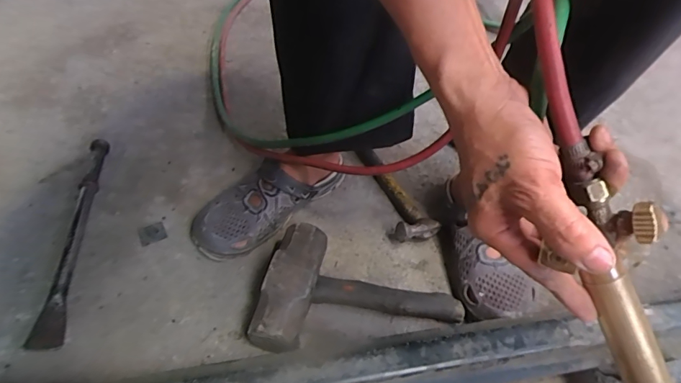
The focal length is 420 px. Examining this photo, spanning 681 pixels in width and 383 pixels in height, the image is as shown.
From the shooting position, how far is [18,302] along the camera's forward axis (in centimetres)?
53.6

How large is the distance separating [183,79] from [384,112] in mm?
526

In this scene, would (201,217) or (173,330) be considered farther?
(201,217)

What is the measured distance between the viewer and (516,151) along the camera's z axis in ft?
0.78

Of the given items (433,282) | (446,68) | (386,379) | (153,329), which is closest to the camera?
(446,68)

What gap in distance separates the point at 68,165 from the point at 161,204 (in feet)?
0.64

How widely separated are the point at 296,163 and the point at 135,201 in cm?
26.5

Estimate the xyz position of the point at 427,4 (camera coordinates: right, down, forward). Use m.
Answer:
(0.051, -0.110, 0.246)

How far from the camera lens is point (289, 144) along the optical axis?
1.923 ft

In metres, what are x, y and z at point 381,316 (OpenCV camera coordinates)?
(0.053, 0.164, 0.547)

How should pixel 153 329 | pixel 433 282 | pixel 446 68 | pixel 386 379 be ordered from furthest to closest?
pixel 433 282 > pixel 153 329 > pixel 386 379 > pixel 446 68

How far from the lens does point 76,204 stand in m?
0.64

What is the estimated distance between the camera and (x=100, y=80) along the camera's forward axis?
870 mm

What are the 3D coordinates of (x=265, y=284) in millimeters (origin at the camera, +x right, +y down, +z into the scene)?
(-91, 113, 505)

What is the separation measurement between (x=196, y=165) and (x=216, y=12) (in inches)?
21.70

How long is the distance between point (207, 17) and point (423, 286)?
34.31 inches

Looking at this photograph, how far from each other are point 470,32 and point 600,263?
153mm

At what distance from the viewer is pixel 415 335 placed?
46.7cm

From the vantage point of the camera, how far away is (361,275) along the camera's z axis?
58.3 centimetres

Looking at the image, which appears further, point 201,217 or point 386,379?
point 201,217

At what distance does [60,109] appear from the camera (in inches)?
31.04

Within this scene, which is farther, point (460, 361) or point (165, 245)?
point (165, 245)

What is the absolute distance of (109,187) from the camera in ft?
2.17
